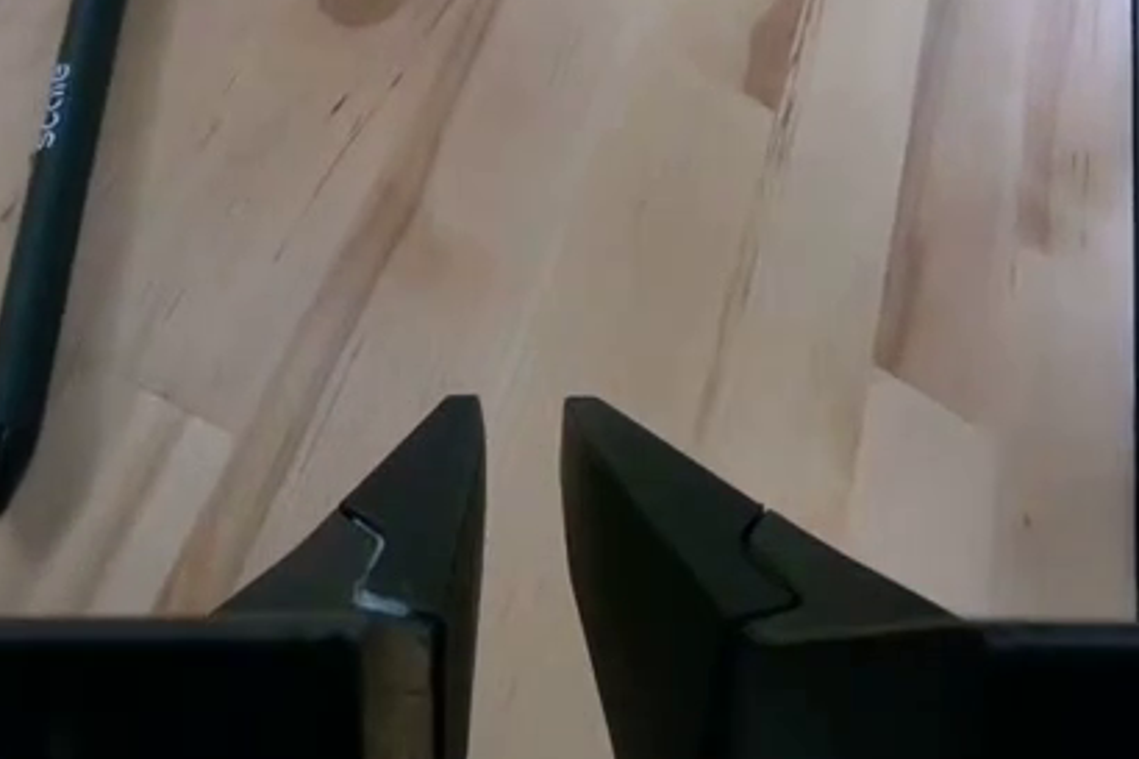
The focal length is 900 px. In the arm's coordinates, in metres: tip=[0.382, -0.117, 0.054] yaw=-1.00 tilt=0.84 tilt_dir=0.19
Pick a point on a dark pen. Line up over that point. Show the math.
Dark pen: at (26, 335)
Spot straight below the gripper: (373, 525)
Gap right in the image ≈ -0.064 m
Gap up in the image ≈ 0.027 m
Image right, in the arm's axes = (cos(yaw), sin(yaw)) = (cos(-1.00), sin(-1.00)) = (0.540, -0.841)
Image up, in the arm's axes = (-sin(yaw), cos(yaw)) = (0.841, 0.540)
Move = gap right * image right + gap up * image up = -0.064 * (0.540, -0.841) + 0.027 * (0.841, 0.540) = (-0.012, 0.068) m
New position = tip + move = (0.382, -0.117) + (-0.012, 0.068) = (0.370, -0.049) m
Length of the move = sqrt((-0.012)^2 + 0.068^2) = 0.069 m
Already lined up (within 0.02 m)? 0.069 >= 0.02, so no
